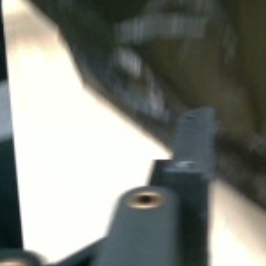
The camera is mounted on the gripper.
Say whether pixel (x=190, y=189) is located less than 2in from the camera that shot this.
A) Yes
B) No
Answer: B
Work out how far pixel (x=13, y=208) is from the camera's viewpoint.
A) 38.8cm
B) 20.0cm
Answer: A
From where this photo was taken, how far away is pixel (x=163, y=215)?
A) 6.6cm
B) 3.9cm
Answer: A
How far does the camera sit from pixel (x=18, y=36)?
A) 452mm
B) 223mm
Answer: A
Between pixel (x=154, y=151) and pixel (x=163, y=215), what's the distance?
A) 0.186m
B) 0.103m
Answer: A
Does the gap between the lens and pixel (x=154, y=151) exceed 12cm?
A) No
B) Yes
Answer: B
